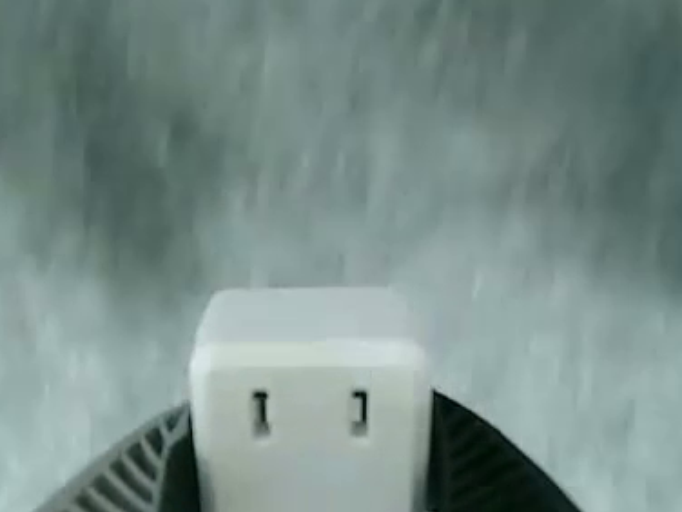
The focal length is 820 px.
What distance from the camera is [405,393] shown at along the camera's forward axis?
0.103 m

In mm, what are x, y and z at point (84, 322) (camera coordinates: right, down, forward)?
(-62, 16, 197)

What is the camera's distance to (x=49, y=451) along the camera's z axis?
0.209 m

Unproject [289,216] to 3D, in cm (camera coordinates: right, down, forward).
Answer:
(-1.2, -0.9, 19.0)

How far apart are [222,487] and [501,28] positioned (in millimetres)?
117

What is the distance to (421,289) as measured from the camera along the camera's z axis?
0.648 ft

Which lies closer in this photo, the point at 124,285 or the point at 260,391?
the point at 260,391

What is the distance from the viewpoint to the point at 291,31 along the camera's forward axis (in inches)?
6.93

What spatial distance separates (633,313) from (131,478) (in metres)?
0.139

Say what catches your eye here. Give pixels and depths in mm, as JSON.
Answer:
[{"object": "outlet socket", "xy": [312, 467], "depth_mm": 106}]

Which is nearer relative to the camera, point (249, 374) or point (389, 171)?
point (249, 374)

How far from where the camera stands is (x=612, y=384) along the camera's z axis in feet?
0.680

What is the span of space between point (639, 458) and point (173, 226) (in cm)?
13.4

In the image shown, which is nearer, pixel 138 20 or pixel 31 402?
pixel 138 20

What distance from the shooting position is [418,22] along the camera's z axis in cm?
17.6

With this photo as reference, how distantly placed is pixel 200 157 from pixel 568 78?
0.083 meters

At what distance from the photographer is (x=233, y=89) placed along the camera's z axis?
0.180 meters

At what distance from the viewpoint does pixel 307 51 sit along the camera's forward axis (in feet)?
0.582
